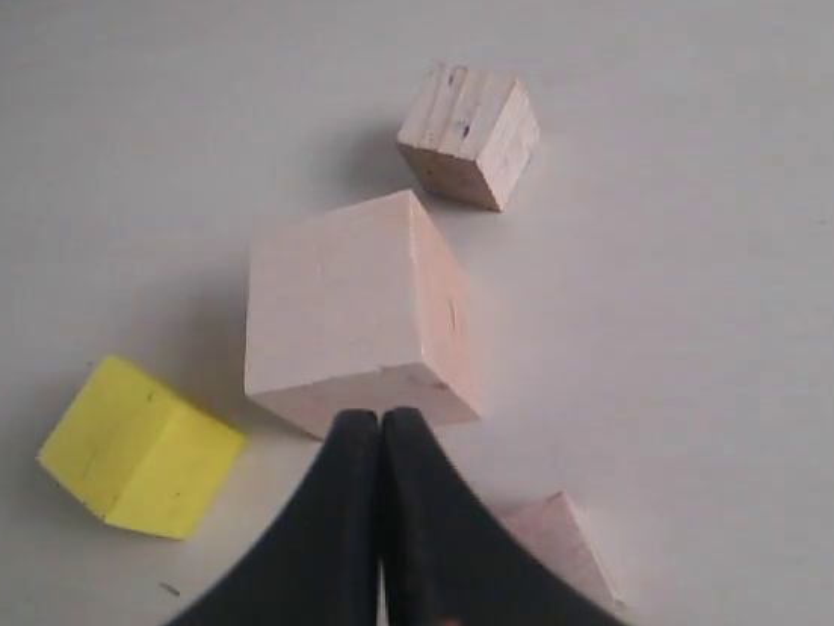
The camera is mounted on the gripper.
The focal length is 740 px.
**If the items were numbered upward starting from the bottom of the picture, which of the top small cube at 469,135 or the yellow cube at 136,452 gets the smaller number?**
the yellow cube

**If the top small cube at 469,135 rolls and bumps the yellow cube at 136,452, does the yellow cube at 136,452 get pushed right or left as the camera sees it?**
left

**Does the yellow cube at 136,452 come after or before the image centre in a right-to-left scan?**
after

